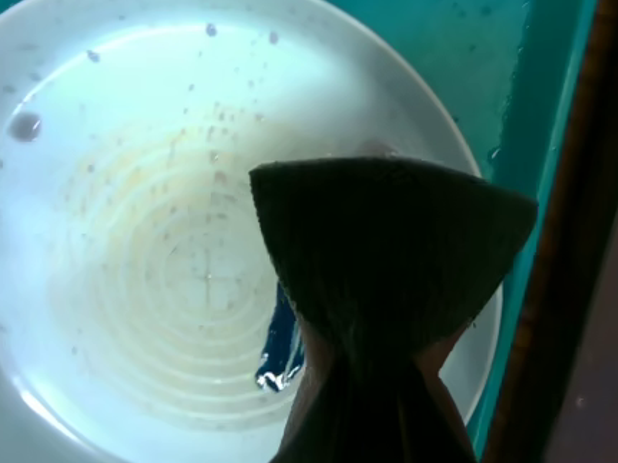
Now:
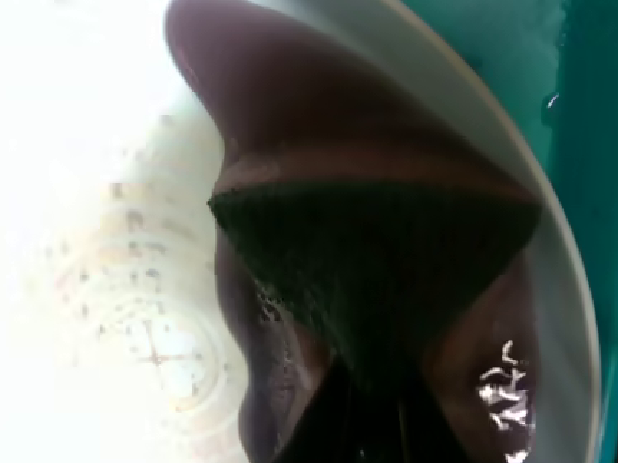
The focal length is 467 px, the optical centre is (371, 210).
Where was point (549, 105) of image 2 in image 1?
[493, 155]
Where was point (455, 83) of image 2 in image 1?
[439, 131]
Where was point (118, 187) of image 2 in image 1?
[214, 153]
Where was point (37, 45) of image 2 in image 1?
[189, 58]
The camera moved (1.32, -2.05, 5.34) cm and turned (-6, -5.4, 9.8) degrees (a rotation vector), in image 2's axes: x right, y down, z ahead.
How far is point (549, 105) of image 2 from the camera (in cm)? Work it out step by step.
Match in image 1: (493, 155)
Lens distortion: small
With the camera's turn undone = (493, 155) rotated by (6, 5.4, -9.8) degrees = (528, 77)
Disparity in y = 77 - 105 = -28 px
Pixels from centre = 77 - 210 = -133 px
Depth = (focal length * move down - pixels from centre * move ahead) / disparity = (467 * (-2.05) - (-133) * 5.34) / (-28) = (-957.35 - (-710.22)) / (-28) = -247.13 / (-28) = 8.8 cm
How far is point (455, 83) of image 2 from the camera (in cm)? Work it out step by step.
Match in image 1: (439, 131)
Lens distortion: small
With the camera's turn undone = (439, 131) rotated by (6, 5.4, -9.8) degrees = (467, 63)
Disparity in y = 63 - 83 = -20 px
Pixels from centre = 63 - 210 = -147 px
Depth = (focal length * move down - pixels from centre * move ahead) / disparity = (467 * (-2.05) - (-147) * 5.34) / (-20) = (-957.35 - (-784.98)) / (-20) = -172.37 / (-20) = 8.6 cm
